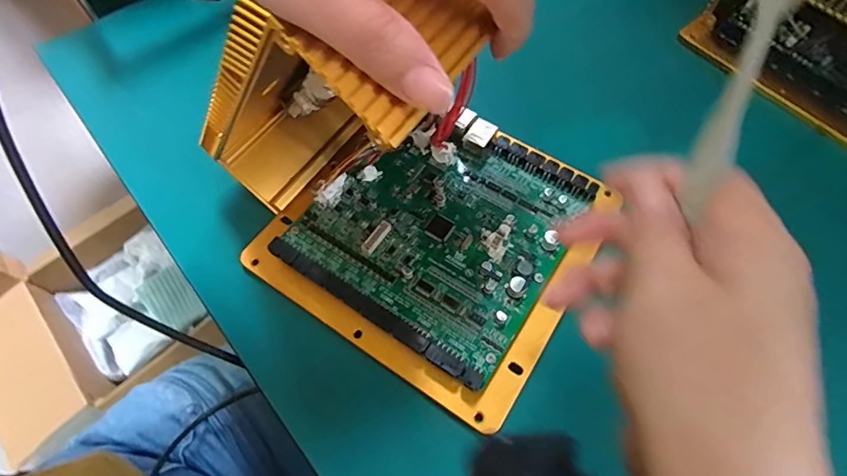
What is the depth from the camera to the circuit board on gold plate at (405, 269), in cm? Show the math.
Opposite edges: (275, 215), (524, 387)
Actual size parallel to the image plane ≈ 19.1 cm
Size in pixels = √((524 - 275)² + (387 - 215)²) = 303 px
Focal length ≈ 450 px
Distance from the camera = focal length · actual size / size in pixels = 450 · 19.1 / 303 = 28.4 cm
